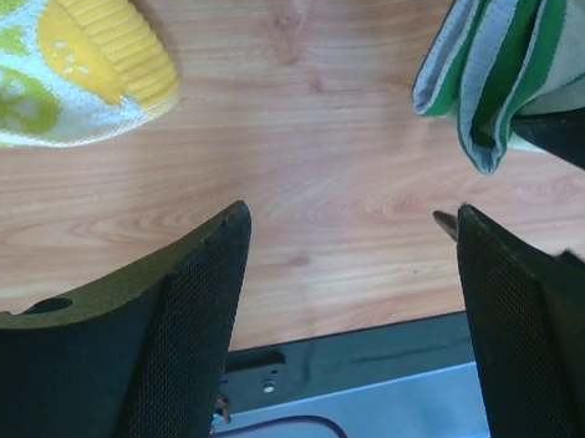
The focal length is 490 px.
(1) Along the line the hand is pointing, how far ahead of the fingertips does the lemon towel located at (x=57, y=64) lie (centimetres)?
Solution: 5.1 cm
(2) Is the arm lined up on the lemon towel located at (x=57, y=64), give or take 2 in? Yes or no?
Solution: no
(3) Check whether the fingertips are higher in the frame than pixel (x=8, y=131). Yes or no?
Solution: no
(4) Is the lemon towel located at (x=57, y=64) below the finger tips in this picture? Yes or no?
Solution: no
